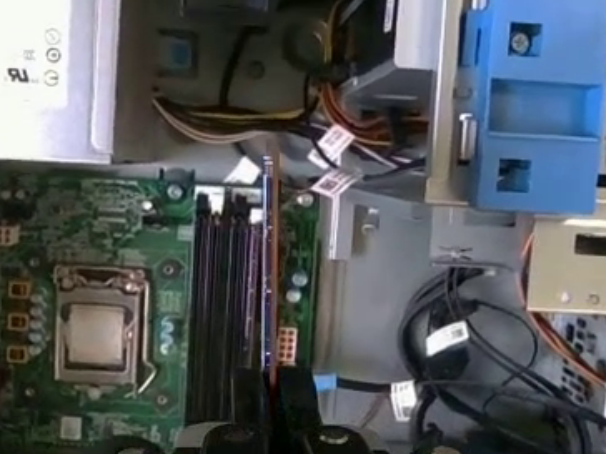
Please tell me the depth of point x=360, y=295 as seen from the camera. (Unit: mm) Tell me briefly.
The camera is 397 millimetres from point x=360, y=295.
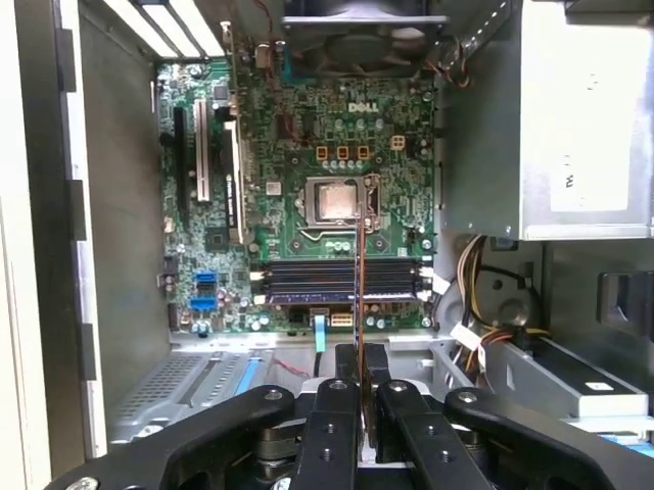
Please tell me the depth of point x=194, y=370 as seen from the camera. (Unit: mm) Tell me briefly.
The camera is 339 millimetres from point x=194, y=370.
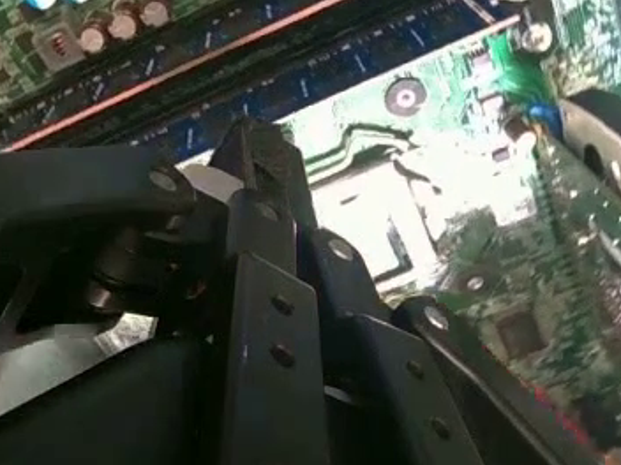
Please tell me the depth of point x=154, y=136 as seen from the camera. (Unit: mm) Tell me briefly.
The camera is 185 millimetres from point x=154, y=136.
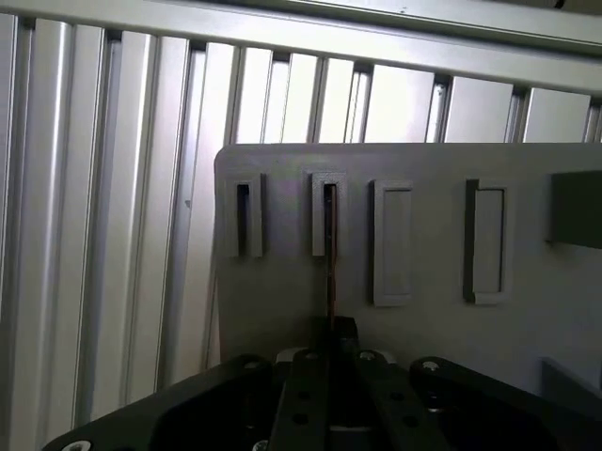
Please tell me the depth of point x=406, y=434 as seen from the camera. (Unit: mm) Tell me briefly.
The camera is 74 millimetres from point x=406, y=434.
